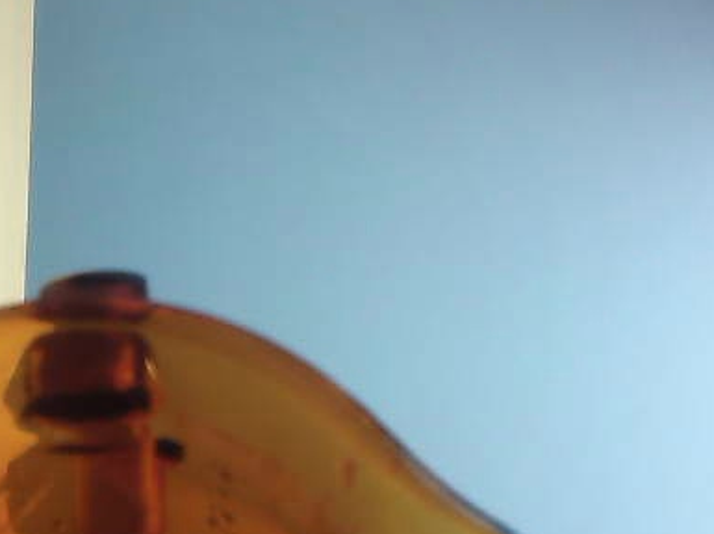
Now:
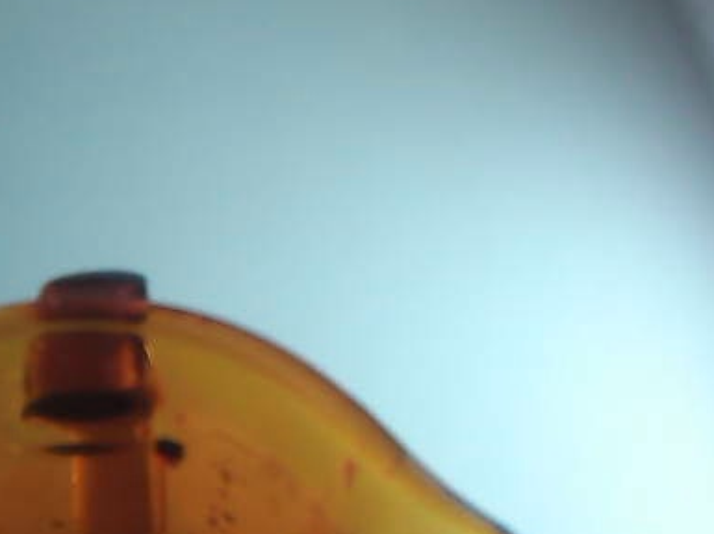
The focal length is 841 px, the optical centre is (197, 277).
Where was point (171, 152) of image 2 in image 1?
[339, 128]
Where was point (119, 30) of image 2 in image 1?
[279, 9]
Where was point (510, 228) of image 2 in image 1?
out of view
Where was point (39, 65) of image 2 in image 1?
[202, 54]
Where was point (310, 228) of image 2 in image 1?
[494, 194]
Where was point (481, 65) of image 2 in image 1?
[680, 1]
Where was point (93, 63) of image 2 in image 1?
[255, 46]
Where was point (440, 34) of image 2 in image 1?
out of view
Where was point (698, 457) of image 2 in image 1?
out of view
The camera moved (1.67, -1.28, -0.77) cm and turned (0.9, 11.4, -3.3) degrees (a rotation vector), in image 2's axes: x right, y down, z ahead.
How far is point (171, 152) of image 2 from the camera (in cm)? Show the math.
In image 1: (339, 128)
Lens distortion: small
Without the rotation = (339, 128) rotated by (-0.9, -11.4, 3.3) degrees = (178, 147)
Parallax in x = 178 − 171 = 7 px, too small to triangulate
Depth by eye ≈ 208.4 cm
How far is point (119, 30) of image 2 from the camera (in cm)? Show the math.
In image 1: (279, 9)
Lens distortion: small
Without the rotation = (279, 9) rotated by (-0.9, -11.4, 3.3) degrees = (126, 24)
Parallax in x = 126 − 119 = 7 px, too small to triangulate
Depth by eye ≈ 228.5 cm
